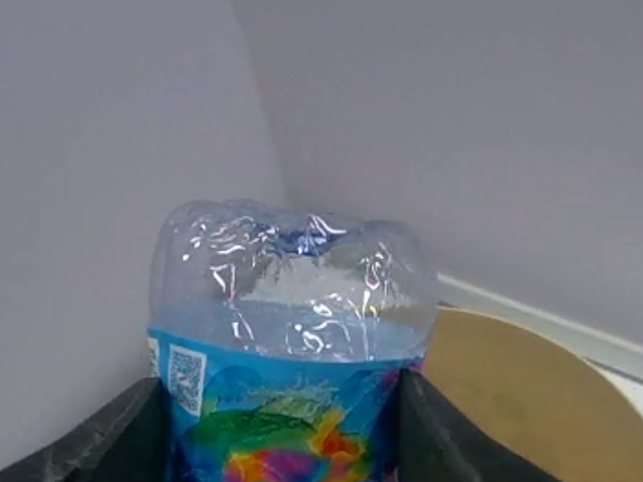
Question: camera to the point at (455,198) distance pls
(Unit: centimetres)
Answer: 64.8 centimeters

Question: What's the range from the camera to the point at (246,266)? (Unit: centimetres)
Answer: 14.0 centimeters

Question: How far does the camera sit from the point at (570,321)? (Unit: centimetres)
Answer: 65.6 centimeters

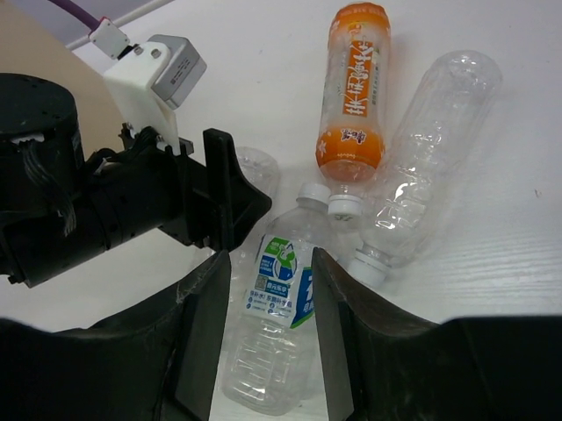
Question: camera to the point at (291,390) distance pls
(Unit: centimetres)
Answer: 28.8 centimeters

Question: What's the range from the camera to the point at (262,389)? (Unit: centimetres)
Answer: 26.8 centimeters

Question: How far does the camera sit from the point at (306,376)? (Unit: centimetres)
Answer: 30.1 centimeters

